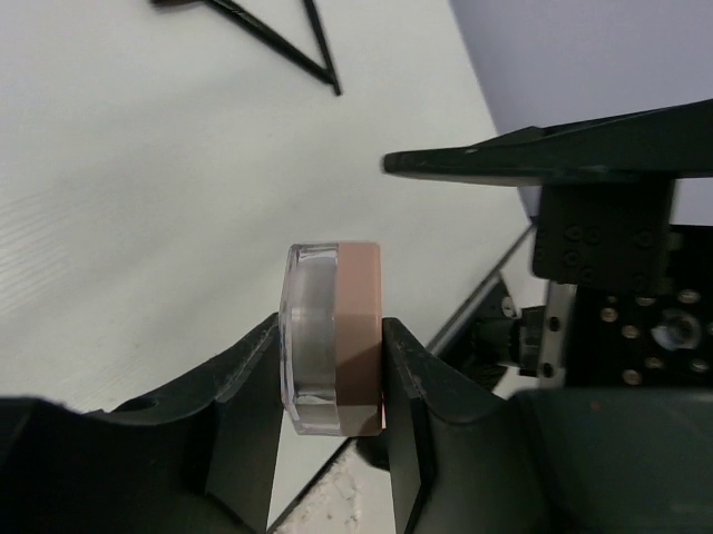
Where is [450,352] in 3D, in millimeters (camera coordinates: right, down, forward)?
(120, 95, 529)

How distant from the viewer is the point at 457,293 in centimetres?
56.4

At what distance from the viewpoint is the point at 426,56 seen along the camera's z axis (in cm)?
56.4

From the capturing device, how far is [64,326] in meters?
0.281

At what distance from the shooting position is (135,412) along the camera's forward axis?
6.5 cm

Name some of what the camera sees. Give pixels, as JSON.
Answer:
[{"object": "clear lid", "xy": [359, 335]}]

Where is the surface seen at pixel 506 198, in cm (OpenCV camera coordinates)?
(23.7, -11.6, 66.8)

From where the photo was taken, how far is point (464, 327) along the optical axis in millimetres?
548

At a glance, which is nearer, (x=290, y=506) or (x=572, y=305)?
(x=572, y=305)

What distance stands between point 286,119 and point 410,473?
390 mm

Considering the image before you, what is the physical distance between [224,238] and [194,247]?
0.027m

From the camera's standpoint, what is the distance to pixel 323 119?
441 millimetres

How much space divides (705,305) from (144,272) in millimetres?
321

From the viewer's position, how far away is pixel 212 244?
0.353 metres

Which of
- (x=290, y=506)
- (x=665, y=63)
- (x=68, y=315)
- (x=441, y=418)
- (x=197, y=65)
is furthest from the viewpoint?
(x=665, y=63)

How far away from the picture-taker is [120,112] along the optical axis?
1.031 ft

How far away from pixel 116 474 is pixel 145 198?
31.3 cm

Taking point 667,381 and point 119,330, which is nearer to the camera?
point 667,381
